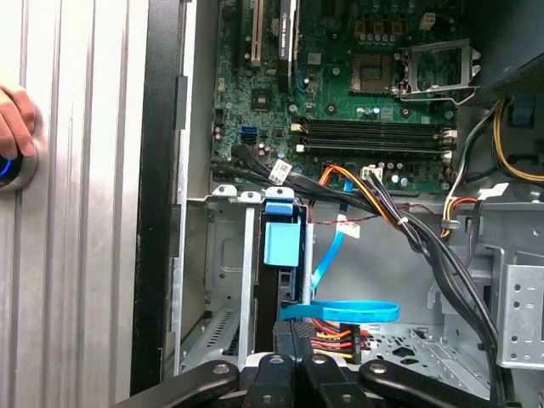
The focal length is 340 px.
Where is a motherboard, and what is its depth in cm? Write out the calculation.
Position in the image: (352, 84)
Opposite edges: (215, 88), (463, 98)
Size in pixels = sqrt((463 - 215)^2 + (98 - 88)^2) = 248 px
Physical size: about 24.1 cm
Distance from the camera = focal length * physical size / size in pixels = 340 * 24.1 / 248 = 33.0 cm
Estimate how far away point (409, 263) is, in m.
0.358
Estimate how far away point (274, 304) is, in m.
0.211
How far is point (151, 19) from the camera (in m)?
0.193
